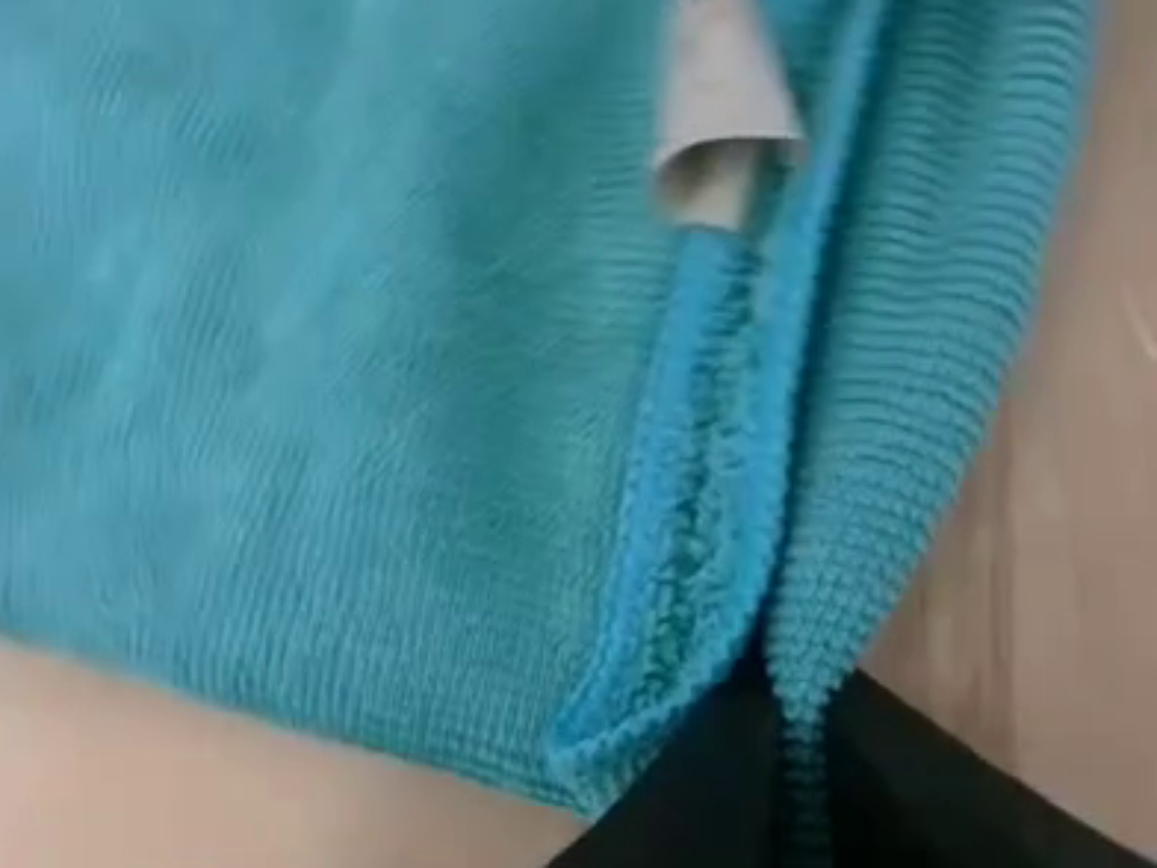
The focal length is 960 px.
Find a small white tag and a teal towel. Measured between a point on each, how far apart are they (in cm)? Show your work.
Small white tag: at (727, 87), depth ≈ 10.9 cm
Teal towel: at (273, 394), depth ≈ 11.3 cm
Offset across the image ≈ 6.4 cm
Depth offset = 11.3 − 10.9 = 0.4 cm
Total distance = √(offset across the image² + depth offset²) = √(6.4² + 0.4²) = 6.4 cm
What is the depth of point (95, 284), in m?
0.118
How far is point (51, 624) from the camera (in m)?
0.110
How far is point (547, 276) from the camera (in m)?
0.114
